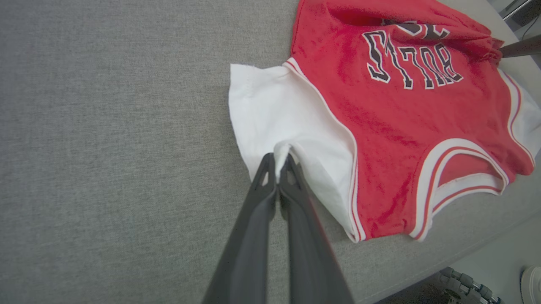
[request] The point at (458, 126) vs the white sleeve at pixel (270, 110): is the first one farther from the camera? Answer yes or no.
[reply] yes
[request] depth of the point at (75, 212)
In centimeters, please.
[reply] 12.4 centimeters
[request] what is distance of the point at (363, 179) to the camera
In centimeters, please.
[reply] 17.8 centimeters
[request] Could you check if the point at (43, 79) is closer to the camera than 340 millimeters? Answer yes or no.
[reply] yes
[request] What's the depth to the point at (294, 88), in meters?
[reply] 0.179 meters
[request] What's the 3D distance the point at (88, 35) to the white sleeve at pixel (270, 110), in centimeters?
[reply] 15.9 centimeters
